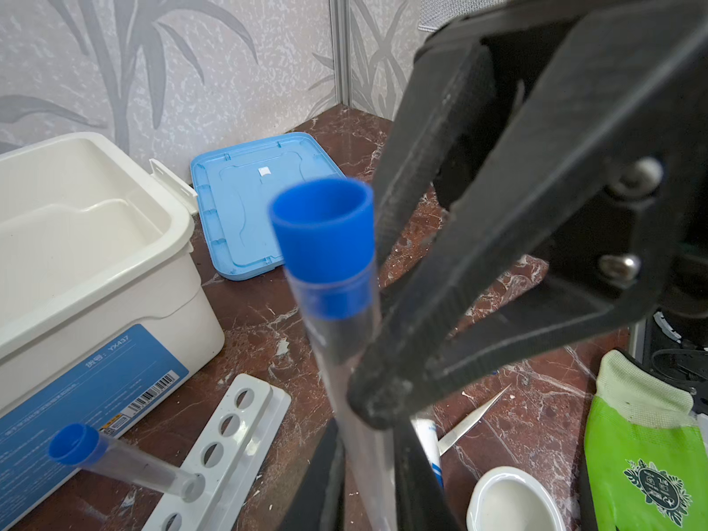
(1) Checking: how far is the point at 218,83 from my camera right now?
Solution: Estimated at 584 mm.
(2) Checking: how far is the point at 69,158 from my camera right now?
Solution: Estimated at 332 mm.
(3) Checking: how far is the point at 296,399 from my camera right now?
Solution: Estimated at 319 mm.
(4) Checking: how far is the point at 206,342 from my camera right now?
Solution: Estimated at 324 mm.
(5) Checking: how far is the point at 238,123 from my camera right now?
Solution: Estimated at 647 mm.
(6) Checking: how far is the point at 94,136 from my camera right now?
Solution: Estimated at 327 mm.
